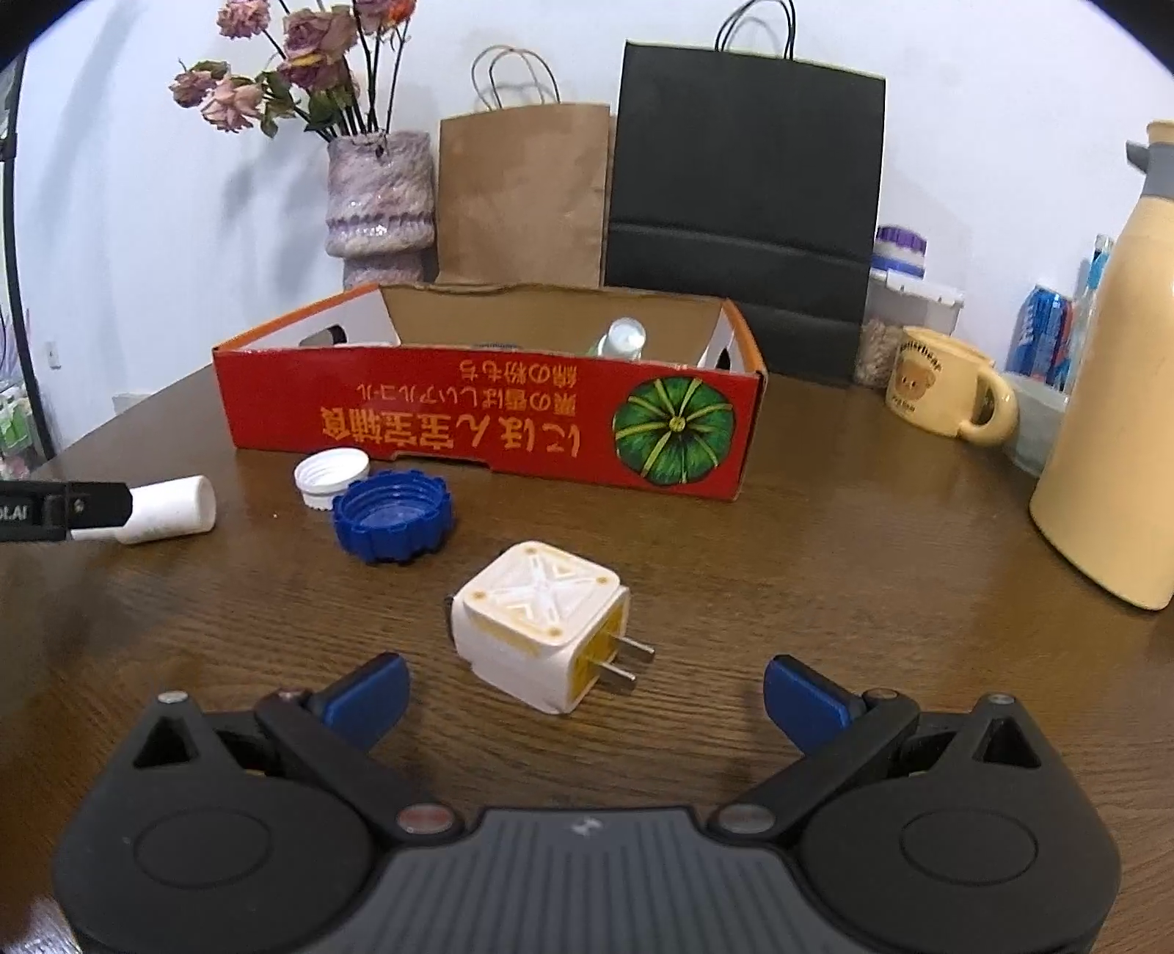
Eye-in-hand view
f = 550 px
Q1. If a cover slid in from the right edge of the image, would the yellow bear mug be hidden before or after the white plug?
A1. before

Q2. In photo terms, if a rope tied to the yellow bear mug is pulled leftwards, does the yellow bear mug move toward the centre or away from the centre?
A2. toward the centre

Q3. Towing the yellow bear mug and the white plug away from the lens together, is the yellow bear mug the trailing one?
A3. no

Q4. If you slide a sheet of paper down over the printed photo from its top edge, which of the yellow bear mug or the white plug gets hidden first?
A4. the yellow bear mug

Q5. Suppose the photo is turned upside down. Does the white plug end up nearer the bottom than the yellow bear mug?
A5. no

